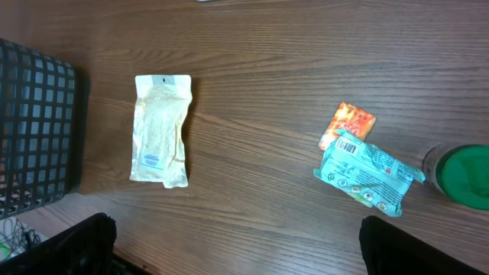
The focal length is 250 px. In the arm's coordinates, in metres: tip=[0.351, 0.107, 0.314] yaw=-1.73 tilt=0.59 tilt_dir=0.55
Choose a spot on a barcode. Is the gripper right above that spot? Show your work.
Barcode: pixel (348, 147)
Going straight down, the gripper lands at: (322, 162)
Offset right in the picture ≈ 0.035 m
Offset up in the picture ≈ 0.022 m
Picture right, in the arm's axes = (cos(yaw), sin(yaw)) = (cos(-1.73), sin(-1.73)) = (-0.159, -0.987)
Picture up, in the arm's axes = (-sin(yaw), cos(yaw)) = (0.987, -0.159)
Move = offset right * picture right + offset up * picture up = 0.035 * (-0.159, -0.987) + 0.022 * (0.987, -0.159) = (0.016, -0.038) m
Target = tip + move = (0.351, 0.107) + (0.016, -0.038) = (0.367, 0.069) m
Length of the move = sqrt(0.016^2 + (-0.038)^2) = 0.041 m
Lined up (within 0.02 m)? 0.041 >= 0.02, so no
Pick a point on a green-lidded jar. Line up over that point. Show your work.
Green-lidded jar: pixel (455, 164)
Going straight down, the gripper lands at: (322, 162)
Offset right in the picture ≈ 0.139 m
Offset up in the picture ≈ 0.007 m
Picture right, in the arm's axes = (cos(yaw), sin(yaw)) = (cos(-1.73), sin(-1.73)) = (-0.159, -0.987)
Picture up, in the arm's axes = (-sin(yaw), cos(yaw)) = (0.987, -0.159)
Move = offset right * picture right + offset up * picture up = 0.139 * (-0.159, -0.987) + 0.007 * (0.987, -0.159) = (-0.015, -0.138) m
Target = tip + move = (0.351, 0.107) + (-0.015, -0.138) = (0.336, -0.031) m
Length of the move = sqrt((-0.015)^2 + (-0.138)^2) = 0.139 m
Lined up before the move (within 0.02 m)? 0.139 >= 0.02, so no
